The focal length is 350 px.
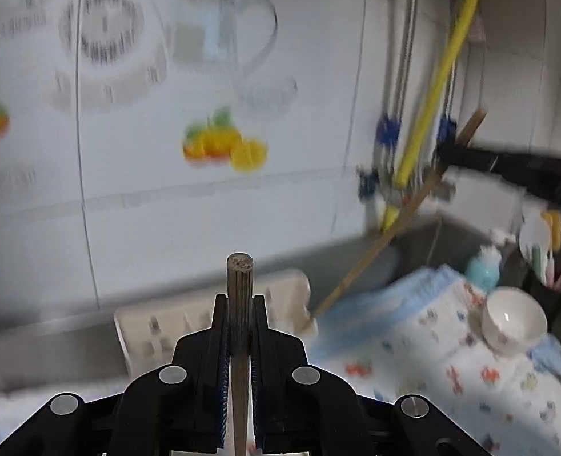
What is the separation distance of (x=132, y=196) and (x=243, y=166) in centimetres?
12.3

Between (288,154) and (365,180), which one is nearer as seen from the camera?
(288,154)

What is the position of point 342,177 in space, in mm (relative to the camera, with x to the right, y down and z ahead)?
(86, -69, 476)

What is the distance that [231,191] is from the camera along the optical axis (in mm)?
377

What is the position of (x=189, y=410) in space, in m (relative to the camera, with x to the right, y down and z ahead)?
(-0.020, 0.042, 0.072)

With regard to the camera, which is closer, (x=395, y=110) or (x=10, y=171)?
(x=10, y=171)

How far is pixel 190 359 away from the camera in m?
0.087

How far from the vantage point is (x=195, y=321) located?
32.7 cm

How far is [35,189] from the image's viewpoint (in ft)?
0.821

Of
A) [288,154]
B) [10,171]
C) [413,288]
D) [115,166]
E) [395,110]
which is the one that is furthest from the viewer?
[413,288]

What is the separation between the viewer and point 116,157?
0.937ft

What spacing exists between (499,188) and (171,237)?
0.585m

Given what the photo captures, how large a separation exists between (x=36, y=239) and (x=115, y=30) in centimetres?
20.0

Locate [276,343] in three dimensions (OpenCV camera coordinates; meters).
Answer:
(-0.001, 0.032, 0.095)

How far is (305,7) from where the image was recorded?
0.329m

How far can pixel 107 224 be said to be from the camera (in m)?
0.307

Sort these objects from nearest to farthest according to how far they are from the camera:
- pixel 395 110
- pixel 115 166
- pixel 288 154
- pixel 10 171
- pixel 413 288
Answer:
pixel 10 171, pixel 115 166, pixel 288 154, pixel 395 110, pixel 413 288

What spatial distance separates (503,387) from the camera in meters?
0.412

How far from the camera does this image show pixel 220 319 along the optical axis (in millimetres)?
104

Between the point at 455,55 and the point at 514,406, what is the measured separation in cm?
49.7

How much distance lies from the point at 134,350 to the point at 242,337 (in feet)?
0.781

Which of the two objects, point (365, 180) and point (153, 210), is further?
point (365, 180)

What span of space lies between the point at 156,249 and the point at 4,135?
193 mm
